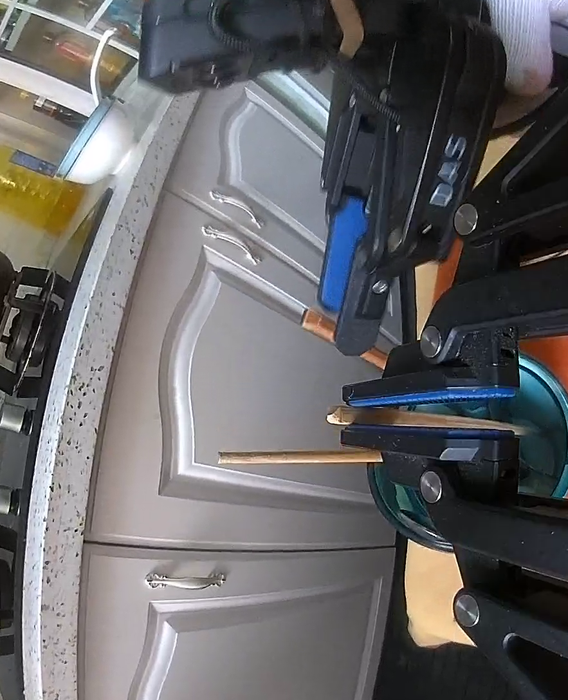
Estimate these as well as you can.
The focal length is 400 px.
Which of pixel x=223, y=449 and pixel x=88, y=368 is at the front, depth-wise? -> pixel x=88, y=368
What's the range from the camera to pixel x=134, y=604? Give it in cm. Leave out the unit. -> 32.8
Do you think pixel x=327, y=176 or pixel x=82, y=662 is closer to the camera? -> pixel x=327, y=176
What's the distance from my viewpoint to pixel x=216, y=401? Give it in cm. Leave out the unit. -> 47.9
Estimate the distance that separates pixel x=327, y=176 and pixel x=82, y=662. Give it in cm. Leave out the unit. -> 45.3
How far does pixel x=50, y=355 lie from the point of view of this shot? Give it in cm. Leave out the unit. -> 39.4
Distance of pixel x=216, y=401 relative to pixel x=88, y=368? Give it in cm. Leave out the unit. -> 17.7
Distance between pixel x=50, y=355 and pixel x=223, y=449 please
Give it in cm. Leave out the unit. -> 23.7
